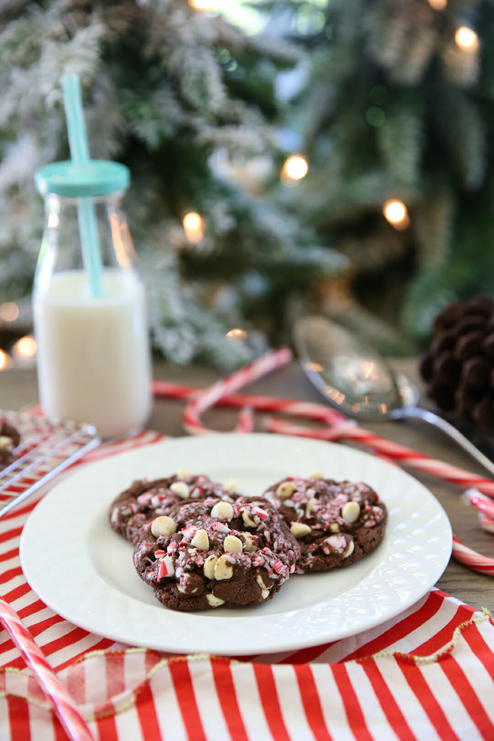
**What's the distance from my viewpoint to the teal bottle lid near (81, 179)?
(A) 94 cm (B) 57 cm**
B

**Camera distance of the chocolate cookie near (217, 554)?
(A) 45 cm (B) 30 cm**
A

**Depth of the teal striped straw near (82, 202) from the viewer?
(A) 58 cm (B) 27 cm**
A

